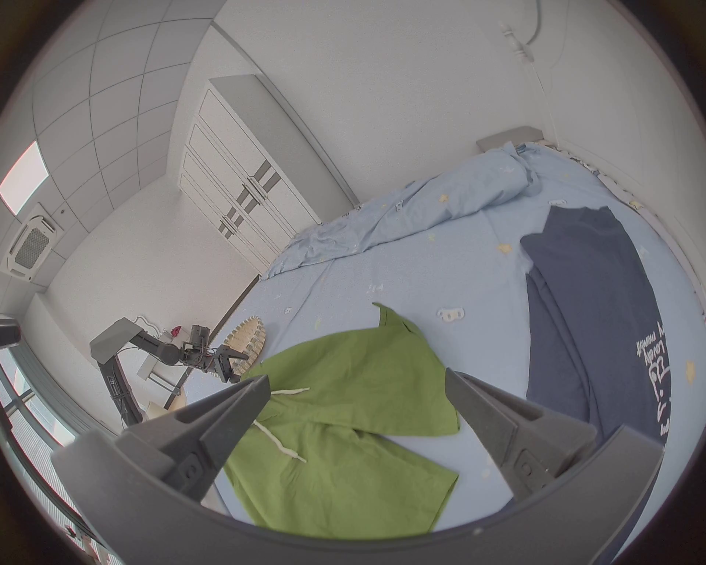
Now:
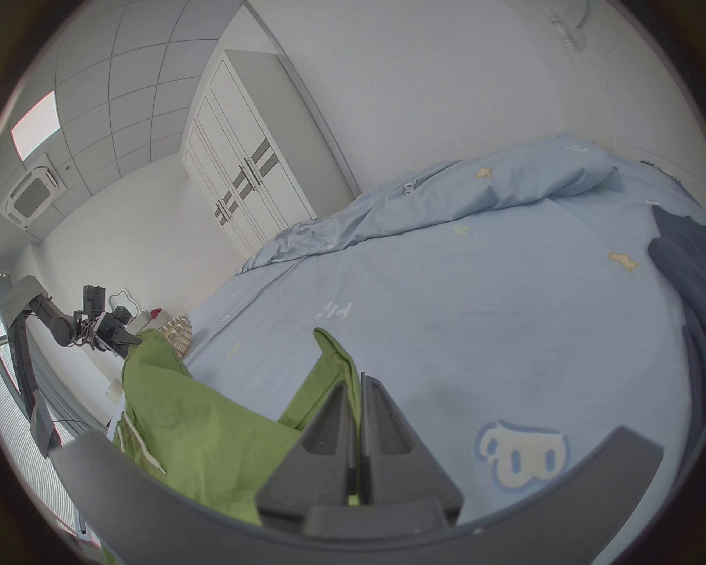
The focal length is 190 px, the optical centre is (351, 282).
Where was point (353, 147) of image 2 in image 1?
[341, 154]
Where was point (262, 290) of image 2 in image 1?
[311, 287]
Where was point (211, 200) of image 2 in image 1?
[214, 217]
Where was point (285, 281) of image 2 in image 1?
[328, 278]
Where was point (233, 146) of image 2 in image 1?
[233, 168]
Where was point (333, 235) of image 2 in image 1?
[353, 242]
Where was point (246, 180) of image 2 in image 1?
[250, 196]
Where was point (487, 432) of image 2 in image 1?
[439, 310]
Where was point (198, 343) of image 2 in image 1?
[276, 332]
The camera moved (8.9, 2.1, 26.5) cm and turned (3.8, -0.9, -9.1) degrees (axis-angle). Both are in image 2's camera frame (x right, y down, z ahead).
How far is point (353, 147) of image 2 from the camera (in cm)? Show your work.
Same point in image 1: (341, 154)
Lens distortion: too large to triangulate
Depth by eye ≈ 128.0 cm
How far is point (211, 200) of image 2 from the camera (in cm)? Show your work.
Same point in image 1: (214, 217)
Lens distortion: too large to triangulate
Depth by eye ≈ 174.3 cm
